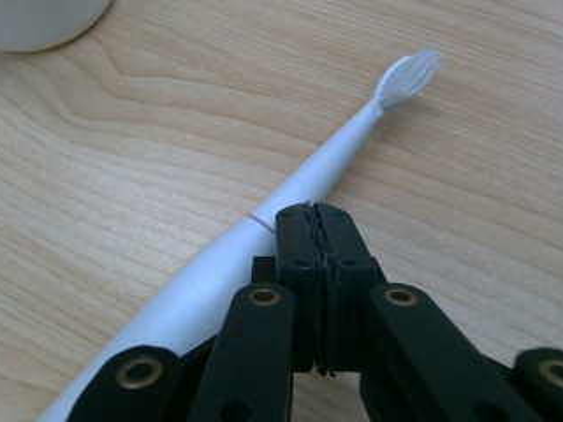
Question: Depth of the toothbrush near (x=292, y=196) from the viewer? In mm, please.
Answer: 102 mm

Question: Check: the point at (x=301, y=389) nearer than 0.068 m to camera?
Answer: no

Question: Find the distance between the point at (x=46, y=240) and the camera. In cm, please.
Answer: 13 cm

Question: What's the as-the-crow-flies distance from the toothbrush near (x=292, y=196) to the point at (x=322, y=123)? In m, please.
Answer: 0.05 m

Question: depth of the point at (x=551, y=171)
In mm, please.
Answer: 127 mm

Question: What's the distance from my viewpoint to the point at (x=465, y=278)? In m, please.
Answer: 0.11 m

